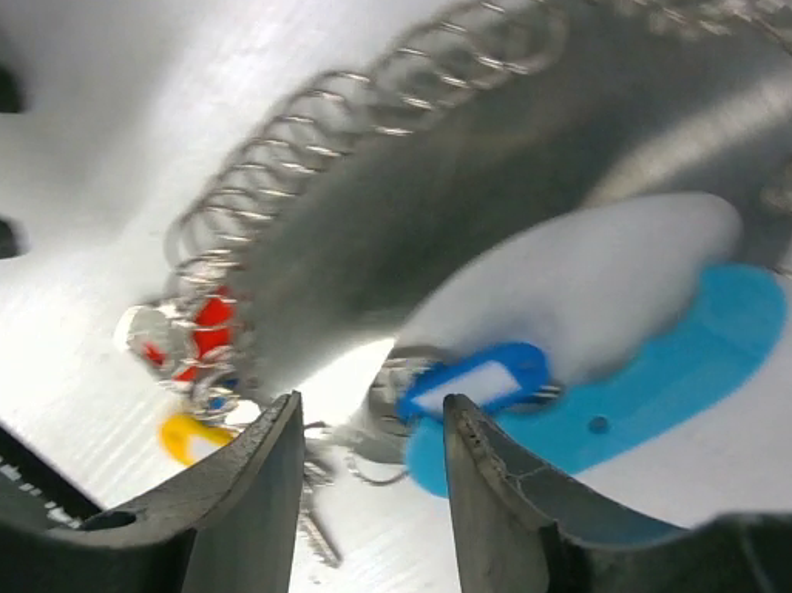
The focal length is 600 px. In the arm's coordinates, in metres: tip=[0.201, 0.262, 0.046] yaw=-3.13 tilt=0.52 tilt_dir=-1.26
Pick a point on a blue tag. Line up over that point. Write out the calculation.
Blue tag: at (502, 374)
Going straight down, the gripper lands at: (396, 342)
Offset right in the image ≈ 0.033 m
Offset up in the image ≈ -0.007 m
Image right, in the arm's axes = (cos(yaw), sin(yaw)) = (cos(-3.13), sin(-3.13)) = (-1.000, -0.012)
Image up, in the arm's axes = (-sin(yaw), cos(yaw)) = (0.012, -1.000)
Move = offset right × image right + offset up × image up = 0.033 × (-1.000, -0.012) + (-0.007) × (0.012, -1.000) = (-0.033, 0.007) m
Goal = tip + move = (0.201, 0.262) + (-0.033, 0.007) = (0.168, 0.269) m
Distance to move = √((-0.033)² + 0.007²) = 0.034 m
Already lined up (within 0.02 m)? 0.034 ≥ 0.02, so no
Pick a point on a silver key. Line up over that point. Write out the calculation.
Silver key: at (311, 528)
Going straight down, the gripper lands at: (396, 342)
Offset right in the image ≈ -0.031 m
Offset up in the image ≈ -0.078 m
Image right, in the arm's axes = (cos(yaw), sin(yaw)) = (cos(-3.13), sin(-3.13)) = (-1.000, -0.012)
Image up, in the arm's axes = (-sin(yaw), cos(yaw)) = (0.012, -1.000)
Move = offset right × image right + offset up × image up = -0.031 × (-1.000, -0.012) + (-0.078) × (0.012, -1.000) = (0.030, 0.078) m
Goal = tip + move = (0.201, 0.262) + (0.030, 0.078) = (0.231, 0.340) m
Distance to move = √(0.030² + 0.078²) = 0.084 m
Already lined up (within 0.02 m)? 0.084 ≥ 0.02, so no
